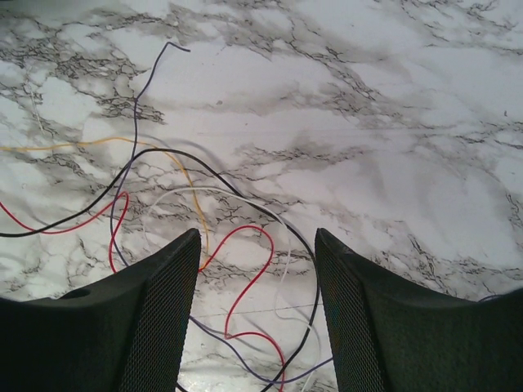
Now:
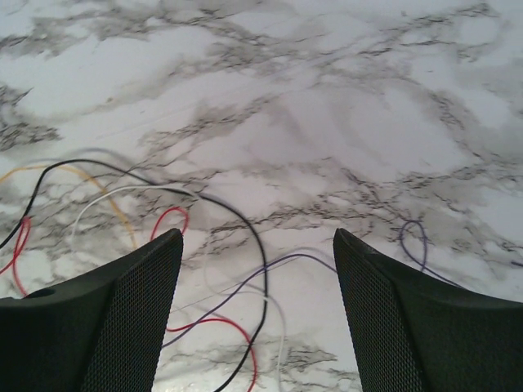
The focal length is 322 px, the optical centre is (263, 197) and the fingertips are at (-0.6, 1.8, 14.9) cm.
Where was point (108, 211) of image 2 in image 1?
[188, 204]
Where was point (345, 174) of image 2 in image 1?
[410, 240]
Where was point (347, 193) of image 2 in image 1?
[407, 258]
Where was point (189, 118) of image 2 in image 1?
[287, 144]
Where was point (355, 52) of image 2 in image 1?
[452, 134]
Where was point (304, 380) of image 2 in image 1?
out of view
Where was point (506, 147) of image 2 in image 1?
out of view
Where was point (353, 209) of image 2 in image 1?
[408, 273]
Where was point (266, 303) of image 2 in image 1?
[308, 331]
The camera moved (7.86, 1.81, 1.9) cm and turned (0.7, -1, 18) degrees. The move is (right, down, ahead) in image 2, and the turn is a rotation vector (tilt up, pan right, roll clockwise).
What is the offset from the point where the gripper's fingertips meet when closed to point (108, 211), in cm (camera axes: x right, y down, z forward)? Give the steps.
In image 1: (188, 204)
Lens distortion: small
Corrected for the turn = (188, 204) rotated by (-0.7, 1, -18) degrees = (200, 230)
Shift in x = 200 - 108 = 92 px
Pixels from centre = 200 - 263 = -63 px
Depth = (focal length × move right - pixels from centre × move ahead) / shift = (322 × 7.86 - (-63) × 1.9) / 92 = (2530.92 - (-119.7)) / 92 = 2650.62 / 92 = 28.8 cm
Right of the camera = (x - centre x) × depth / focal length = (108 - 263) × 28.8 / 322 = -13.9 cm
Down from the camera = (y - centre y) × depth / focal length = (211 - 197) × 28.8 / 322 = 1.3 cm
Offset = (right, down, depth) - fingertips = (-13.9, 1.3, 28.8) - (-0.6, 1.8, 14.9) = (-13.3, -0.5, 13.9) cm
Would closing now pinch that exact spot? no
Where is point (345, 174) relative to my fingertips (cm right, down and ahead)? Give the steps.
In image 1: (410, 240)
Lens distortion: small
Corrected for the turn = (410, 240) rotated by (-0.7, 1, -18) degrees = (424, 195)
Shift in x = 424 - 345 = 79 px
Pixels from centre = 424 - 263 = 161 px
Depth = (focal length × move right - pixels from centre × move ahead) / shift = (322 × 7.86 - 161 × 1.9) / 79 = (2530.92 - 305.9) / 79 = 2225.02 / 79 = 28.2 cm
Right of the camera = (x - centre x) × depth / focal length = (345 - 263) × 28.2 / 322 = 7.2 cm
Down from the camera = (y - centre y) × depth / focal length = (174 - 197) × 28.2 / 322 = -2.0 cm
Offset = (right, down, depth) - fingertips = (7.2, -2.0, 28.2) - (-0.6, 1.8, 14.9) = (7.8, -3.8, 13.3) cm
Would closing now pinch that exact spot? no
